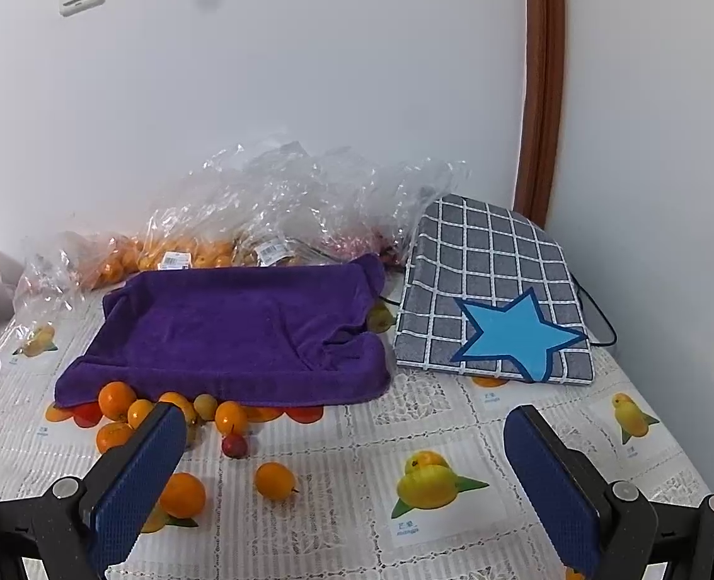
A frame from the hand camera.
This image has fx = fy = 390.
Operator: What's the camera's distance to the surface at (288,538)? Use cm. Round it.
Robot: 25
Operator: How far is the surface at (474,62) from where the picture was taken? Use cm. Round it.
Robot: 59
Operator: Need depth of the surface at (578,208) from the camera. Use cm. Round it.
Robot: 60
